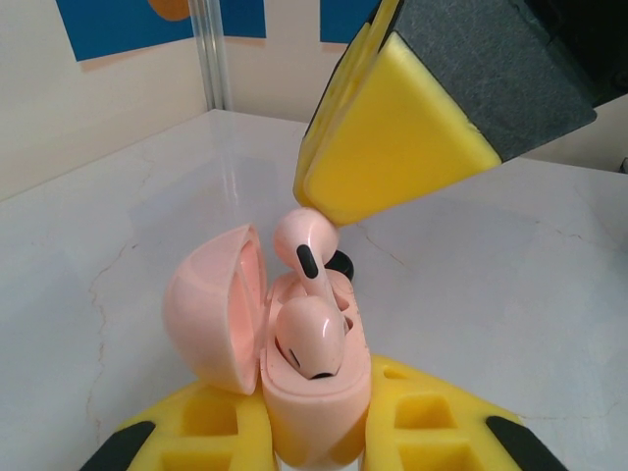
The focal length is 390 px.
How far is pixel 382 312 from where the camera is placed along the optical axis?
31.4cm

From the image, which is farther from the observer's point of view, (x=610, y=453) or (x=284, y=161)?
(x=284, y=161)

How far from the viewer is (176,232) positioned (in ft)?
1.348

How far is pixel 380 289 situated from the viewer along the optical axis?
1.100ft

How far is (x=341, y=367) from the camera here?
7.1cm

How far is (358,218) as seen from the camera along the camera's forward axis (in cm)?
9.1

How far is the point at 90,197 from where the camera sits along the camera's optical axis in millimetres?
472

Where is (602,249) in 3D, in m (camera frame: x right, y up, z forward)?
(0.286, -0.016, 0.379)

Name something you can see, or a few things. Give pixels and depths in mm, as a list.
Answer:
- pale pink charging case [314, 392]: 66 mm

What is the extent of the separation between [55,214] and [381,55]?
48.0cm

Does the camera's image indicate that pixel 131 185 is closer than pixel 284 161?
Yes

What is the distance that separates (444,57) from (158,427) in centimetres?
8.8

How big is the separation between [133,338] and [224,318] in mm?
267

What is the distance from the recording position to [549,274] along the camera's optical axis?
35.0 centimetres

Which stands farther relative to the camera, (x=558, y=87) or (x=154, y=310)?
(x=154, y=310)

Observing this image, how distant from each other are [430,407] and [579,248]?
39.3cm

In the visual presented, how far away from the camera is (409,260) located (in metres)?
0.367

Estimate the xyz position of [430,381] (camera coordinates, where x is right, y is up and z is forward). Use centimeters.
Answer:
(2.3, -2.9, 7.6)
